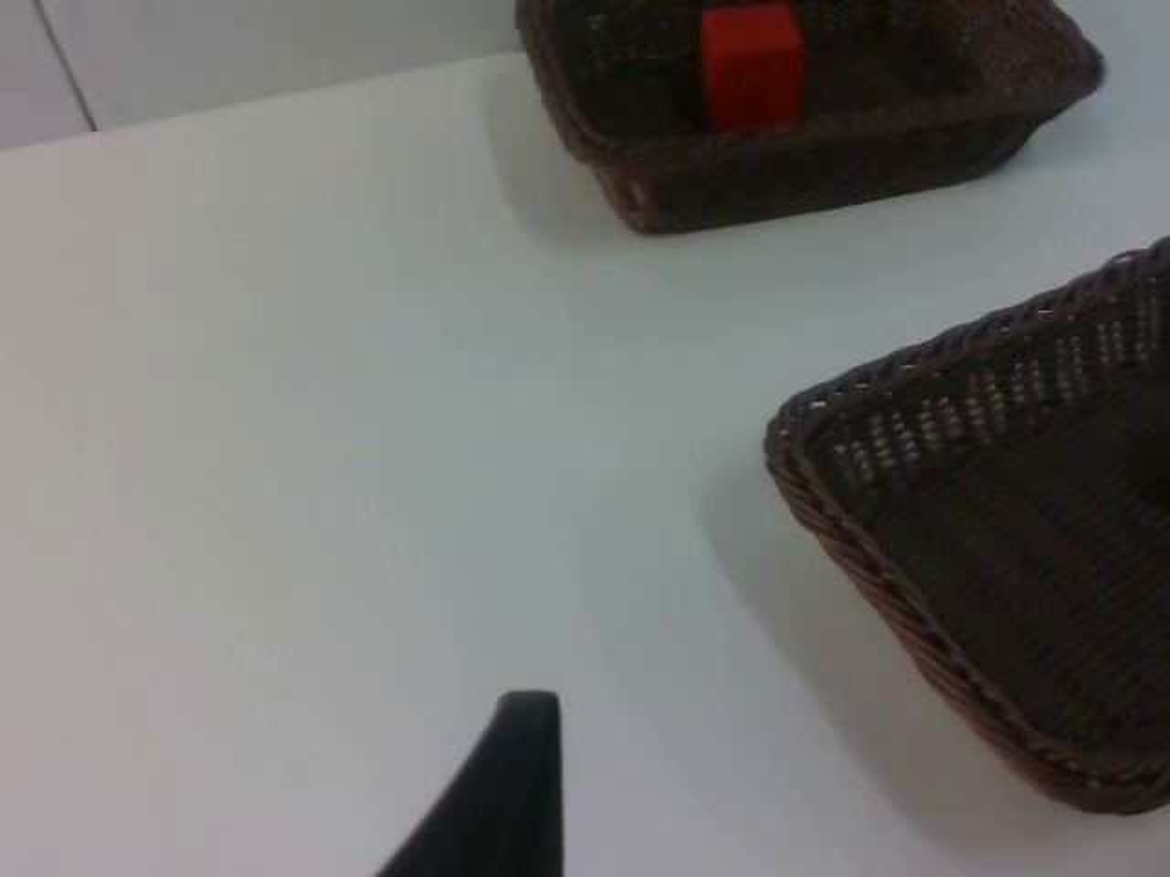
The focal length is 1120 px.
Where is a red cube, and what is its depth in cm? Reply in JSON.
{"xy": [750, 63], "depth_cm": 61.4}
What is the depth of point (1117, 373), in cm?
51.3
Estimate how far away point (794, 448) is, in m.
0.434
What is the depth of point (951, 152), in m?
0.605
